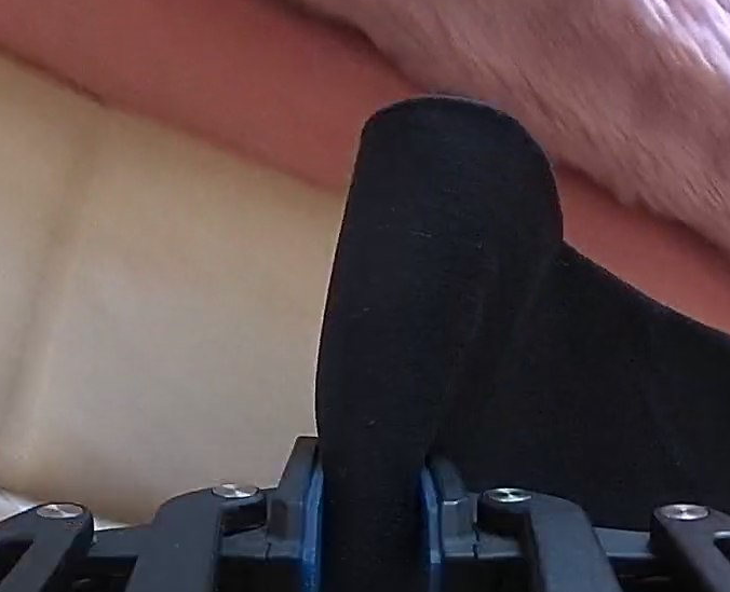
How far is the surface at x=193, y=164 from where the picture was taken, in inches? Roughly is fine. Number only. 12
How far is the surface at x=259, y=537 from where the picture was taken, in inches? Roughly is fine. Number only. 4
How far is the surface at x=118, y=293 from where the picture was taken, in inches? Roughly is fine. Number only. 10
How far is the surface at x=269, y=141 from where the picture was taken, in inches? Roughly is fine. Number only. 13
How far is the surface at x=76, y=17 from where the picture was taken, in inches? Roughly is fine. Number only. 11
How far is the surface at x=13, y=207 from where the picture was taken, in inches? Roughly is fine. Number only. 10
